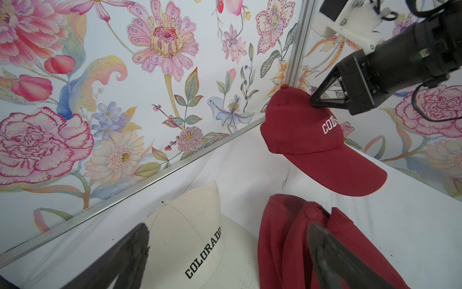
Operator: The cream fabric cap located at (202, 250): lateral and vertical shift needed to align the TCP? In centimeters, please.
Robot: left: 4.0 / down: 16.7
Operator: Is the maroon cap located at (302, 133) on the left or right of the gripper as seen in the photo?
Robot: right
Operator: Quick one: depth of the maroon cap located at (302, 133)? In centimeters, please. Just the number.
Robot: 26.1
